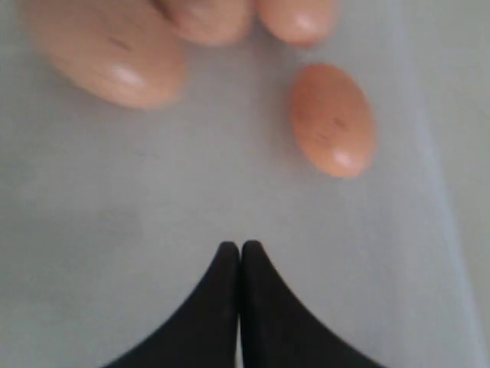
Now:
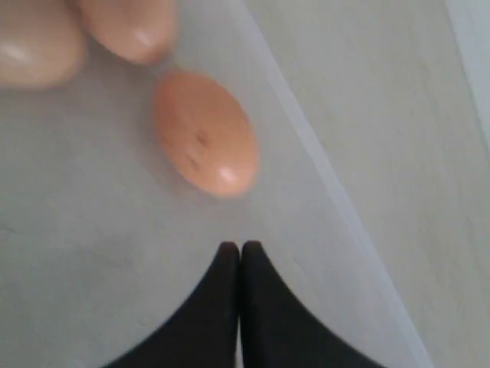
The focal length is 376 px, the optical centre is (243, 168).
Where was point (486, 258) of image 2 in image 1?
out of view
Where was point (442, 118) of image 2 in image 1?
out of view
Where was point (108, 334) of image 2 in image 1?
hidden
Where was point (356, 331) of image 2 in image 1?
[403, 338]
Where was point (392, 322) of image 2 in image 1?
[433, 339]
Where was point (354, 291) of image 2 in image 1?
[408, 303]
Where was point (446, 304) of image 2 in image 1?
[478, 336]
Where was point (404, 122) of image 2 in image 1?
[478, 163]
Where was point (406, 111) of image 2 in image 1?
[481, 154]
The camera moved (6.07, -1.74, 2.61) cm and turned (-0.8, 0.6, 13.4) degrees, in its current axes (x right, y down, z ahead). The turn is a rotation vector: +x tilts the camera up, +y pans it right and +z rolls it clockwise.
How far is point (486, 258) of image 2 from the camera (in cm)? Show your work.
Same point in image 1: out of view, so can't triangulate
Depth by eye ≈ 31.4 cm
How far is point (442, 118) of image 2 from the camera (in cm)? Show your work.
Same point in image 1: out of view, so can't triangulate
Depth by eye ≈ 31.4 cm
